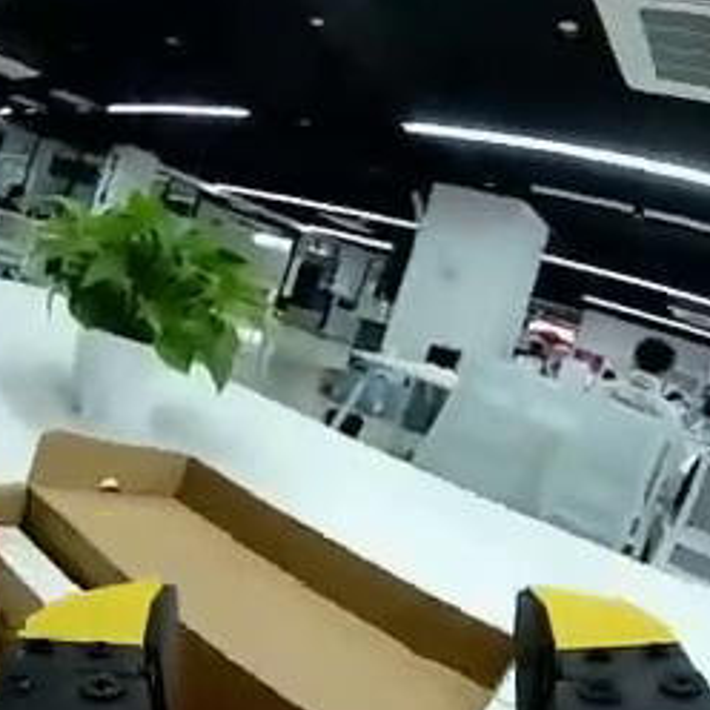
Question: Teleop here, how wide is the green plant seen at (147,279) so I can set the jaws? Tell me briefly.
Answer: About 18.2cm, judging by the image.

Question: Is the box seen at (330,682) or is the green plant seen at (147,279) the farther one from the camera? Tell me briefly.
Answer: The green plant, it's more distant.

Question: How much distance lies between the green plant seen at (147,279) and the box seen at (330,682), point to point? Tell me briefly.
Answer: The distance is about 61.4cm.

